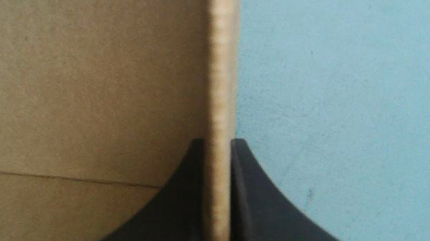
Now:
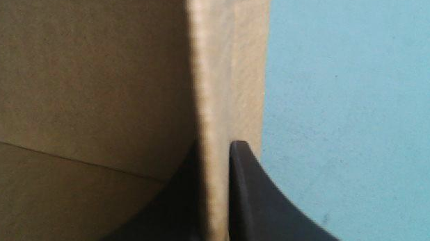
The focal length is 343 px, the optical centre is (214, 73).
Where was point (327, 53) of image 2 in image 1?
[301, 31]
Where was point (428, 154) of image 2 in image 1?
[416, 120]
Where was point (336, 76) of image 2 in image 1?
[312, 52]
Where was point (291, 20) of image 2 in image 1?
[261, 2]
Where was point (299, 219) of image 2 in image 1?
on the gripper
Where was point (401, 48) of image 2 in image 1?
[378, 16]
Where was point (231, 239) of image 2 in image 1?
on the gripper
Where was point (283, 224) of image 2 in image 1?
on the gripper
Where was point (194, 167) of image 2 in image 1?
on the gripper
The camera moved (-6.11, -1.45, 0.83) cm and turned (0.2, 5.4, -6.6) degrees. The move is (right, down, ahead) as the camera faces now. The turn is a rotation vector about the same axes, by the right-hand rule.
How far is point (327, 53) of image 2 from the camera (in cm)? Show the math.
Match in image 1: (301, 31)
Lens distortion: small
Without the rotation = (301, 31) rotated by (-0.2, -5.4, 6.6) degrees = (271, 41)
Shift in x = 271 - 327 = -56 px
Pixels from centre = 271 - 214 = 57 px
Depth = (focal length · move right - pixels from centre · move ahead) / shift = (343 · (-6.11) - 57 · 0.83) / (-56) = (-2095.73 - 47.31) / (-56) = -2143.04 / (-56) = 38.3 cm
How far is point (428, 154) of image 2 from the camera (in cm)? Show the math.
Match in image 1: (416, 120)
Lens distortion: small
Without the rotation = (416, 120) rotated by (-0.2, -5.4, 6.6) degrees = (368, 139)
Shift in x = 368 - 428 = -60 px
Pixels from centre = 368 - 214 = 154 px
Depth = (focal length · move right - pixels from centre · move ahead) / shift = (343 · (-6.11) - 154 · 0.83) / (-60) = (-2095.73 - 127.82) / (-60) = -2223.55 / (-60) = 37.1 cm
